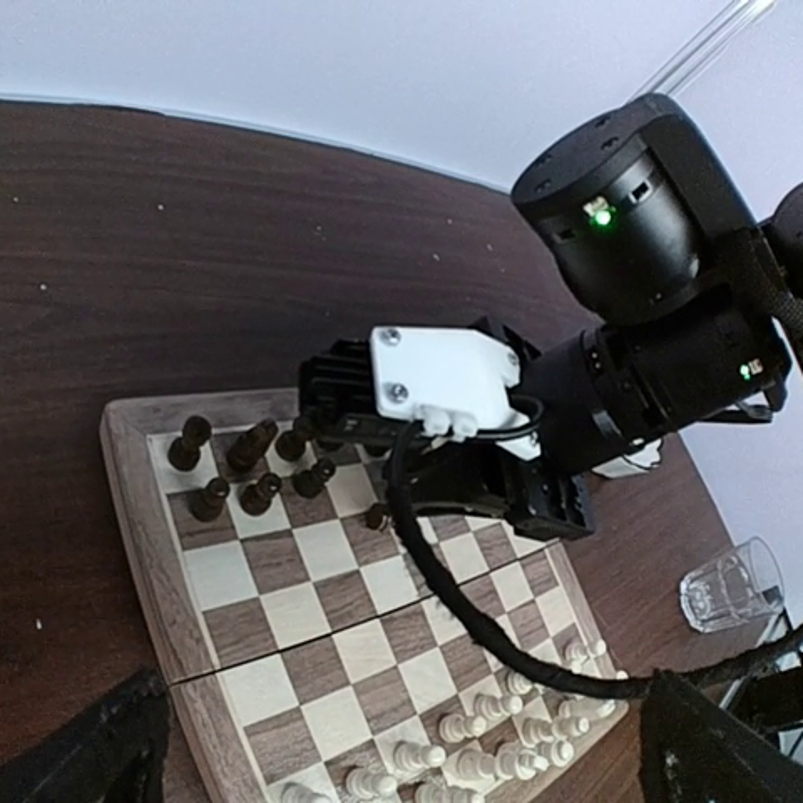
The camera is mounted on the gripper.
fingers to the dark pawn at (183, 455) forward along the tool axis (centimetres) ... 17
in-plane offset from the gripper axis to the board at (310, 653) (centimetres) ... left by 5; down by 12
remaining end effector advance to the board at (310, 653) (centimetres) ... 12
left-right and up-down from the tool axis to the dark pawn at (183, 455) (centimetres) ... left by 11; down by 4
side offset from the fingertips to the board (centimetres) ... left by 5
